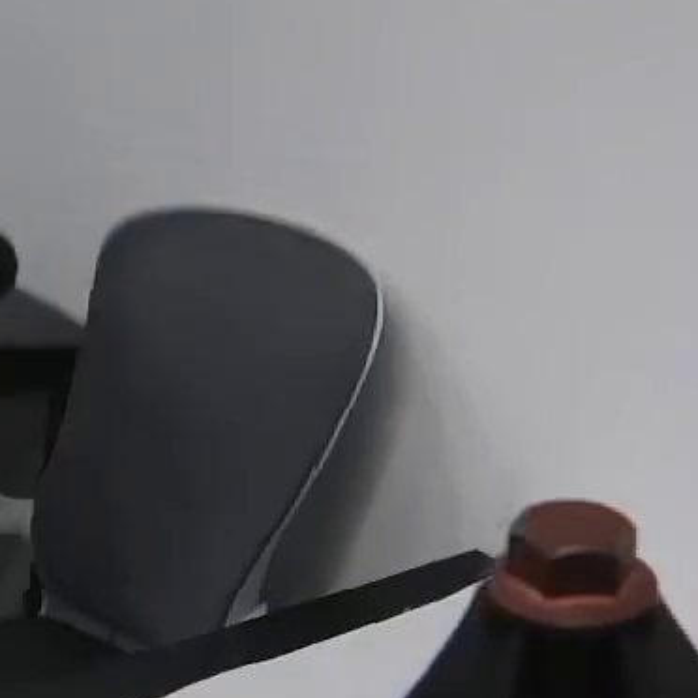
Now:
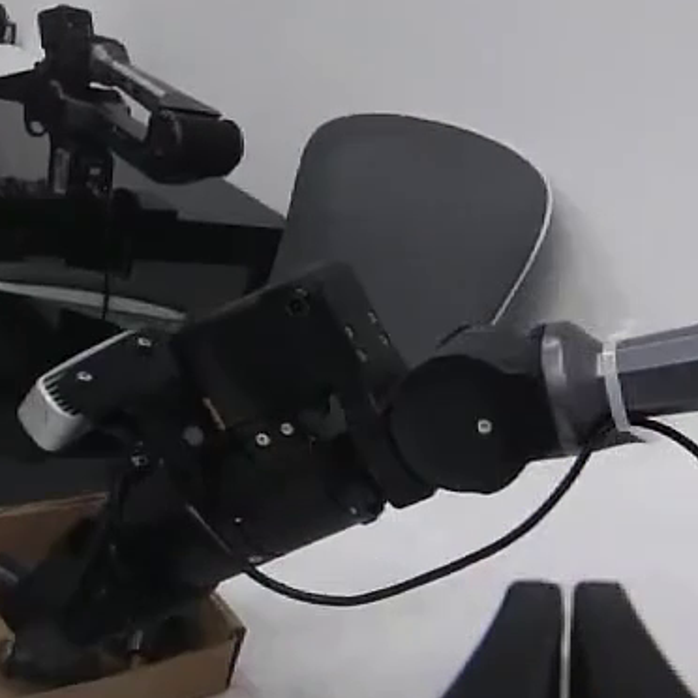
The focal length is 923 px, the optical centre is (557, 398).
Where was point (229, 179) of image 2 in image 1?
[22, 289]
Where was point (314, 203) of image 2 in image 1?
[111, 321]
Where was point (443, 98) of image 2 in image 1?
[255, 196]
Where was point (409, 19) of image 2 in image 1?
[210, 112]
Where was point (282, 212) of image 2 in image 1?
[80, 324]
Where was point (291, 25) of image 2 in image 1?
[79, 120]
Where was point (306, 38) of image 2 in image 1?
[97, 133]
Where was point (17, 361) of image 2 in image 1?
out of view
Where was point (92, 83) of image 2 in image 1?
out of view
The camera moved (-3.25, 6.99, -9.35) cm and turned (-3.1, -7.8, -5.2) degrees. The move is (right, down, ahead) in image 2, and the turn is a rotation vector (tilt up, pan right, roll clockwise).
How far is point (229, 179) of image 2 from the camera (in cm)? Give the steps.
Same point in image 1: (22, 289)
Lens distortion: too large to triangulate
Depth by eye ≈ 169.4 cm
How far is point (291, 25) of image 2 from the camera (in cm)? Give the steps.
Same point in image 1: (79, 120)
Lens distortion: too large to triangulate
Depth by eye ≈ 150.0 cm
